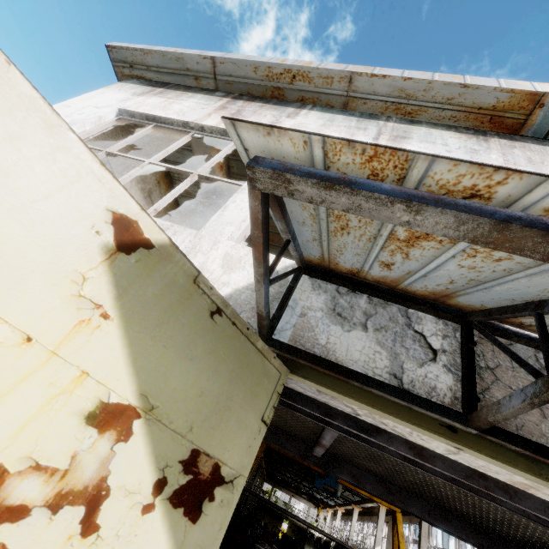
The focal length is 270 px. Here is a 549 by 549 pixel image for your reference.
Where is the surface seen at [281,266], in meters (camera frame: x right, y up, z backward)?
(0.07, 0.08, -2.74)

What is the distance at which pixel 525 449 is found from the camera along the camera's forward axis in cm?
166

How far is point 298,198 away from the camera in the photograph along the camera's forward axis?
41.4 inches

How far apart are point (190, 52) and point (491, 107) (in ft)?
20.6

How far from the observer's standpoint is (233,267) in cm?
273

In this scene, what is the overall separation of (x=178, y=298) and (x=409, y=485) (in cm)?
367

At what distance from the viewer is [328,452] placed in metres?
3.71

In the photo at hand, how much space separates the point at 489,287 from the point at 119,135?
8287mm

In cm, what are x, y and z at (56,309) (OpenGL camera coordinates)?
(-81, -13, -102)

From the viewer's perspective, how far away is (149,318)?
1.28 metres

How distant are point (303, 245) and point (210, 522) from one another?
5.68ft

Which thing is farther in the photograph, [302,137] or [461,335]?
[461,335]

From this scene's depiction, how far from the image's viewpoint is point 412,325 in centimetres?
231

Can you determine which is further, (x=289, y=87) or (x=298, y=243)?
(x=289, y=87)

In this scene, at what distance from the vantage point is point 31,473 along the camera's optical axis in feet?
3.00

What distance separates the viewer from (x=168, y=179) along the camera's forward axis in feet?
29.6

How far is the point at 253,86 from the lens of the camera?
6176mm

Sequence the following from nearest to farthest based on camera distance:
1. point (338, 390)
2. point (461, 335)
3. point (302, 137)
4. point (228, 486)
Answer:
point (302, 137)
point (228, 486)
point (338, 390)
point (461, 335)

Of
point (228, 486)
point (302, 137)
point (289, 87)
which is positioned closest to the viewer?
point (302, 137)

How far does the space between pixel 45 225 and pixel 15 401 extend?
62 cm

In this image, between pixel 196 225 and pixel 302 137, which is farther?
pixel 196 225

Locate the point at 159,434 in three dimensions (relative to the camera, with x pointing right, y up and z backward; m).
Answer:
(-0.52, -0.73, -1.24)

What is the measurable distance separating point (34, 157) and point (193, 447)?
143 centimetres
